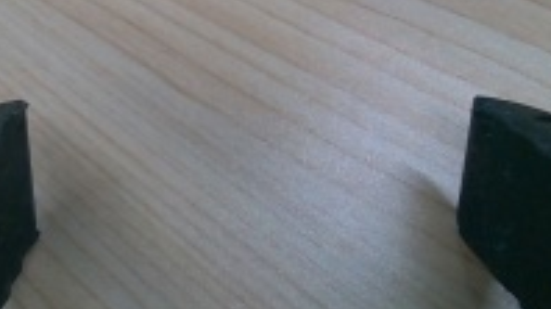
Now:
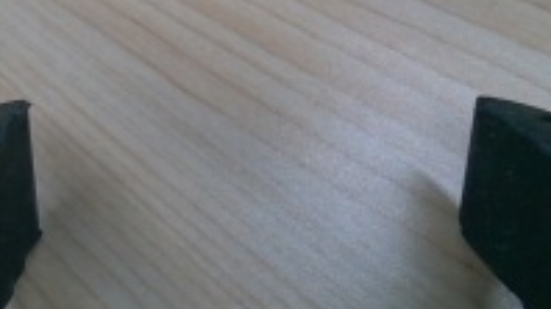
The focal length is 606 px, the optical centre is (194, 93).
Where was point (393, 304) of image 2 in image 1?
[393, 297]
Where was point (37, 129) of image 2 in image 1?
[33, 130]
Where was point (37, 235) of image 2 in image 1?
[35, 235]
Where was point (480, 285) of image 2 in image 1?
[478, 276]
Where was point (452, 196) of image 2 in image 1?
[448, 189]
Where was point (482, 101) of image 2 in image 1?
[480, 101]
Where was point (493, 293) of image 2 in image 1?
[492, 285]
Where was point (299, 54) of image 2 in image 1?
[292, 51]
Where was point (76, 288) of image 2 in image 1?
[76, 289]
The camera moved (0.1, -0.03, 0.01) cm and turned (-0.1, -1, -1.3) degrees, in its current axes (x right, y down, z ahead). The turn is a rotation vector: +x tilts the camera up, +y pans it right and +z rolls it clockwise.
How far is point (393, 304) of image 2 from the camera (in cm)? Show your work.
Same point in image 1: (393, 297)
Lens distortion: small
Without the rotation = (393, 297) rotated by (0.1, 1, 1.3) degrees = (400, 302)
Parallax in x = 400 - 393 = 7 px, too small to triangulate
Estimated depth ~ 9.7 cm
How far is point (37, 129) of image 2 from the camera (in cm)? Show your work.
Same point in image 1: (33, 130)
Lens distortion: small
Without the rotation = (33, 130) rotated by (0.1, 1, 1.3) degrees = (44, 125)
Parallax in x = 44 - 37 = 7 px, too small to triangulate
Estimated depth ~ 11.3 cm
